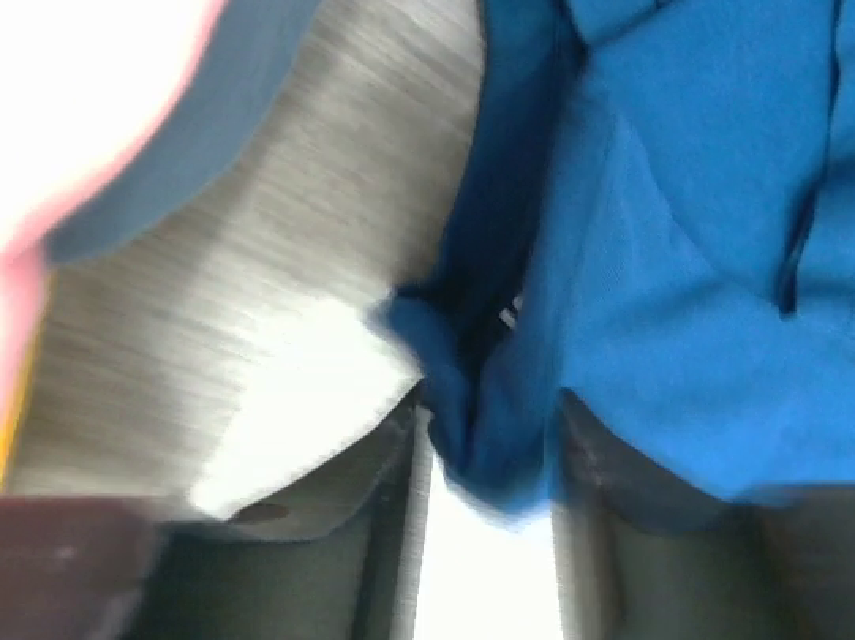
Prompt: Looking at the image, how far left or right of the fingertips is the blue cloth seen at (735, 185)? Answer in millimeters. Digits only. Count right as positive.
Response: 70

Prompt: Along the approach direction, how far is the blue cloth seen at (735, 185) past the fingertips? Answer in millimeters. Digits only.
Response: 62

